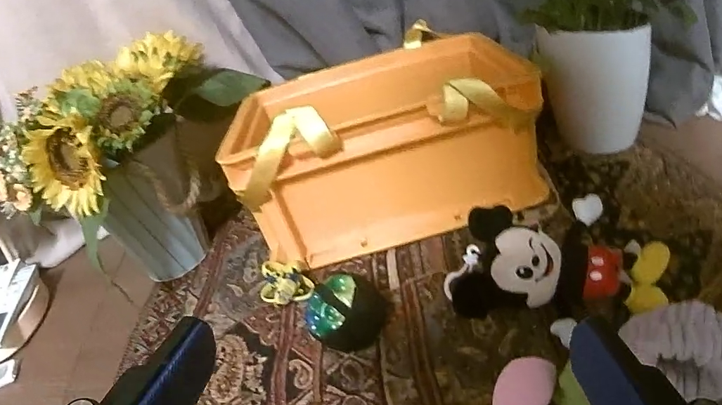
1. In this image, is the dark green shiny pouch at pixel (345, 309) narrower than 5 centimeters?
Nope.
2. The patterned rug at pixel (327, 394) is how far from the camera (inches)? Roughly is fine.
12 inches.
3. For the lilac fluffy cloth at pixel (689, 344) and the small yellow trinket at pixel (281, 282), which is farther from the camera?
The small yellow trinket.
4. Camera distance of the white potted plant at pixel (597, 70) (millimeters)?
411 millimeters.
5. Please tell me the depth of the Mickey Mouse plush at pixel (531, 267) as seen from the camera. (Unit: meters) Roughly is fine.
0.30 meters.
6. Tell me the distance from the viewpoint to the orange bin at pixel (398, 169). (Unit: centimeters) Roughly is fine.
38 centimeters.
